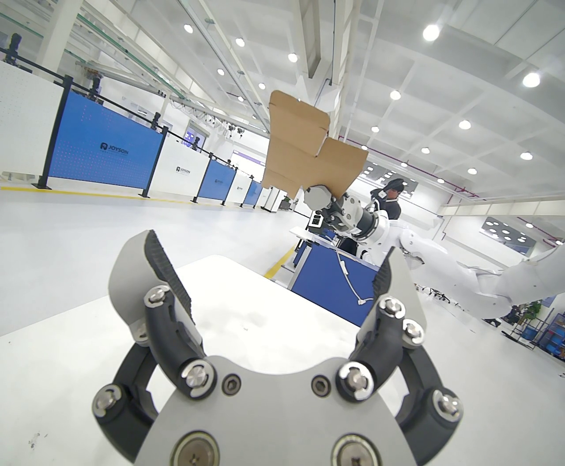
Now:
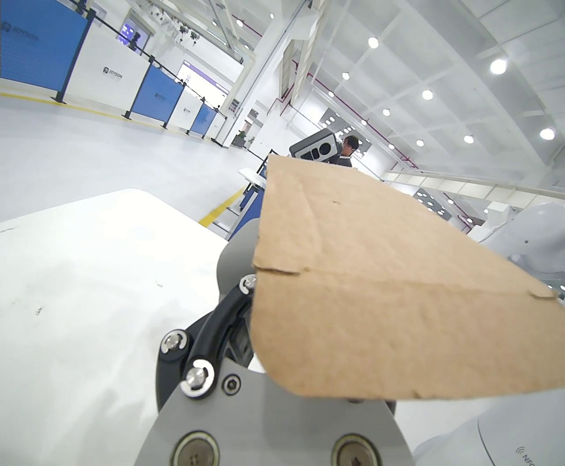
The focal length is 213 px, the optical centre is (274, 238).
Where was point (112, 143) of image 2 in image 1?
[184, 222]
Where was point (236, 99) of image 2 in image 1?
hidden
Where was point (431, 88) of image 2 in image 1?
[467, 117]
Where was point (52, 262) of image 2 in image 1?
hidden
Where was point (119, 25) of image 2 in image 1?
[182, 133]
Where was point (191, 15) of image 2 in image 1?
[235, 115]
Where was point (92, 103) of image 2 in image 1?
[168, 194]
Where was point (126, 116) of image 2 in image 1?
[194, 201]
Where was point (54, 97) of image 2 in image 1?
[140, 193]
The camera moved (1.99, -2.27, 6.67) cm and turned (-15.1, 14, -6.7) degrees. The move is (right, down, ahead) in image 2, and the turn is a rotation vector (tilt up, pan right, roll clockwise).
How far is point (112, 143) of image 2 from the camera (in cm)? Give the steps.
Same point in image 1: (184, 222)
Lens distortion: too large to triangulate
Depth by eye ≈ 243.3 cm
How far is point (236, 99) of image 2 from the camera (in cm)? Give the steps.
Same point in image 1: hidden, so can't triangulate
Depth by eye ≈ 585.1 cm
